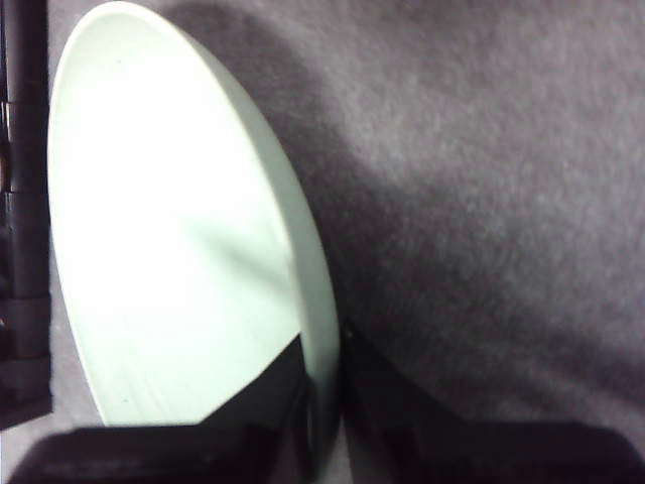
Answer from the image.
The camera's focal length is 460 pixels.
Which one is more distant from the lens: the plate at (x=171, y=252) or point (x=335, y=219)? The plate at (x=171, y=252)
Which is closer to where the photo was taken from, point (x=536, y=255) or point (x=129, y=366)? Point (x=536, y=255)
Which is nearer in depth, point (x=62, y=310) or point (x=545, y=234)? Point (x=545, y=234)
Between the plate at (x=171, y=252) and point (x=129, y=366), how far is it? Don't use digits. Seven centimetres
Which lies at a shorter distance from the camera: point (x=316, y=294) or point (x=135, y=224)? Point (x=316, y=294)
